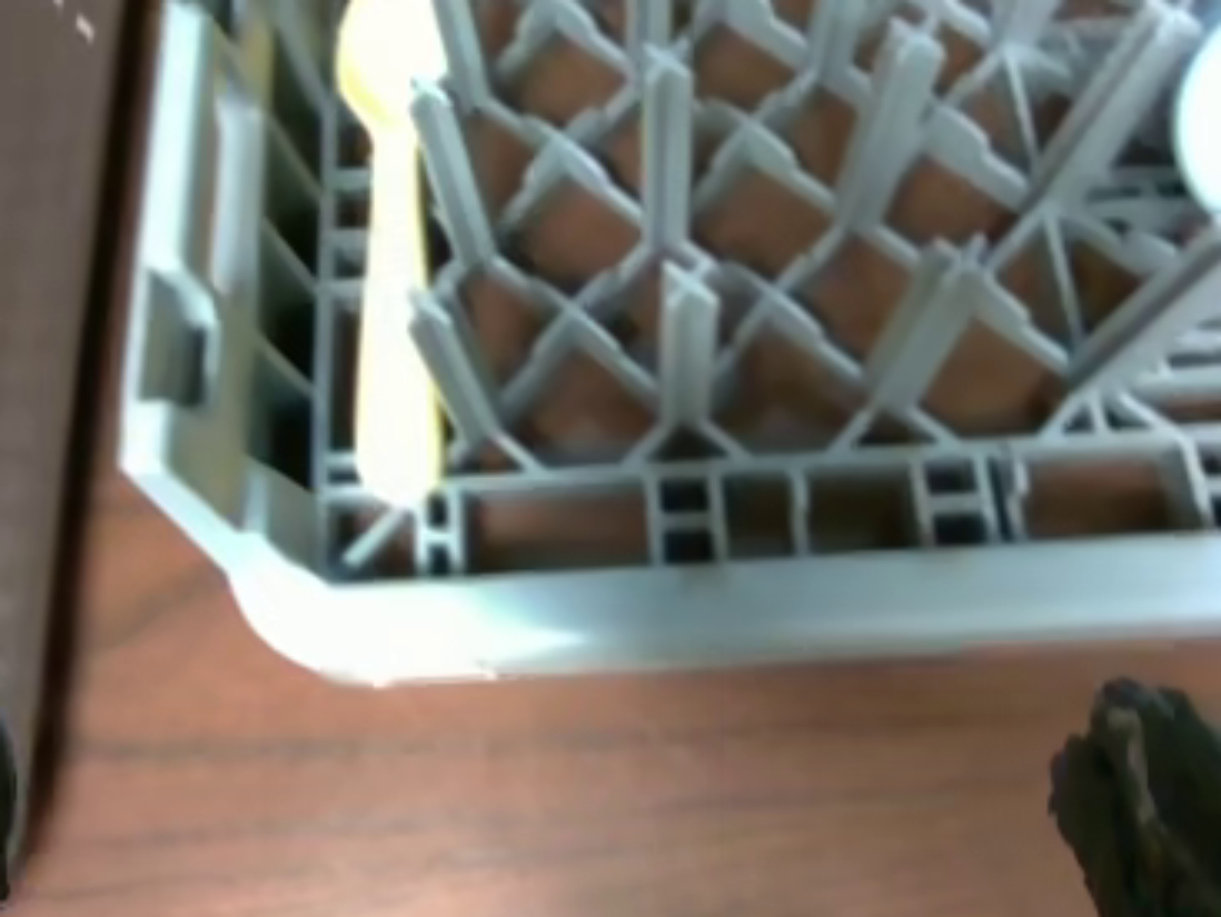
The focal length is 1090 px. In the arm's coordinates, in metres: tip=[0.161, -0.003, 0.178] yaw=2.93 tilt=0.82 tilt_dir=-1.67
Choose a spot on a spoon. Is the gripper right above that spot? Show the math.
Spoon: at (405, 471)
Spot straight below the gripper: (613, 808)
Gap right in the picture ≈ -0.051 m
Gap up in the picture ≈ 0.080 m
Picture right, in the arm's axes = (cos(yaw), sin(yaw)) = (cos(2.93), sin(2.93)) = (-0.978, 0.210)
Picture up, in the arm's axes = (-sin(yaw), cos(yaw)) = (-0.210, -0.978)
Move = gap right · picture right + gap up · picture up = -0.051 · (-0.978, 0.210) + 0.080 · (-0.210, -0.978) = (0.033, -0.089) m
Target = tip + move = (0.161, -0.003) + (0.033, -0.089) = (0.194, -0.092) m
Distance to move = √(0.033² + (-0.089)²) = 0.095 m
Lined up (within 0.02 m)? 0.095 ≥ 0.02, so no
